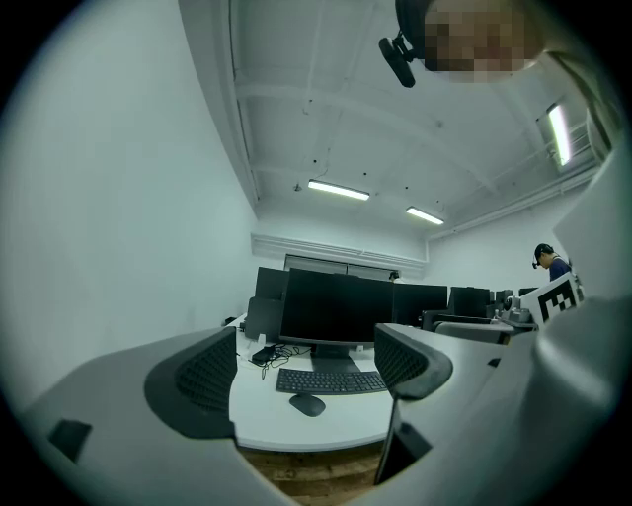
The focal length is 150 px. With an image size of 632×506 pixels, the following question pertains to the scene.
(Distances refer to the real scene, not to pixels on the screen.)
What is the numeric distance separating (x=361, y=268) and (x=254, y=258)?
3.055m

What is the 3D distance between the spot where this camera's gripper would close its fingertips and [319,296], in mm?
565

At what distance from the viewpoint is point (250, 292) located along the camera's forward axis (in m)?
3.623

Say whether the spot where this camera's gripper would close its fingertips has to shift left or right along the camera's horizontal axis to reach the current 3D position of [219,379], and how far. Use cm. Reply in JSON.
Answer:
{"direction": "left", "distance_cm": 5.6}

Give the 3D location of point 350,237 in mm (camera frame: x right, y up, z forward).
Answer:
(975, 452, 4005)

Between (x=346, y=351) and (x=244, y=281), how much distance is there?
305.9cm

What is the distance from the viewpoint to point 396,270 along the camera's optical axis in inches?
172.58

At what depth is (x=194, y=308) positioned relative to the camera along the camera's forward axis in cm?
133.2

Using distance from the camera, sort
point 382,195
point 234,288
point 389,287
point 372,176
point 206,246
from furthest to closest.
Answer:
point 382,195, point 372,176, point 234,288, point 206,246, point 389,287

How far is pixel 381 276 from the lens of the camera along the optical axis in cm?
435.0

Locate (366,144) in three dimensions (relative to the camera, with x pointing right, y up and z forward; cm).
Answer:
(92.4, 193.4, 220.9)

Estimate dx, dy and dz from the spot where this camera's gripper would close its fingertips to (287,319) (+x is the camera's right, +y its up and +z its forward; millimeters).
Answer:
(-124, -233, 506)

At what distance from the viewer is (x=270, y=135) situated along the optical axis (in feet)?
7.301

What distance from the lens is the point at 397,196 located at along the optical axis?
3283 millimetres

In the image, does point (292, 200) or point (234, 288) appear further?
point (292, 200)

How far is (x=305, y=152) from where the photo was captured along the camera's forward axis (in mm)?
2554

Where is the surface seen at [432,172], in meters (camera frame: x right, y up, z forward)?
(2.422, 1.687, 2.377)

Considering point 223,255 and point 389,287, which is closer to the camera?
point 389,287

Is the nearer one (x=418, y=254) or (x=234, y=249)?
(x=234, y=249)

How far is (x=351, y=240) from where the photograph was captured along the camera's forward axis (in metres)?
3.987

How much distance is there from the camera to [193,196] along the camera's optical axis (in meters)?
1.124

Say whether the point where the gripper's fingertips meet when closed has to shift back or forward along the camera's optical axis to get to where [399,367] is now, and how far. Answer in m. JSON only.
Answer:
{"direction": "back", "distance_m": 0.054}

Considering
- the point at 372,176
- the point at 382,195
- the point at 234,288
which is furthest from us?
the point at 382,195

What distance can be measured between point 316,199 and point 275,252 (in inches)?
71.36

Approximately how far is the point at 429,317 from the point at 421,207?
3.563 metres

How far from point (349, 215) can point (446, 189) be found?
2611 millimetres

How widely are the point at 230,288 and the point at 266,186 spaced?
8.800 ft
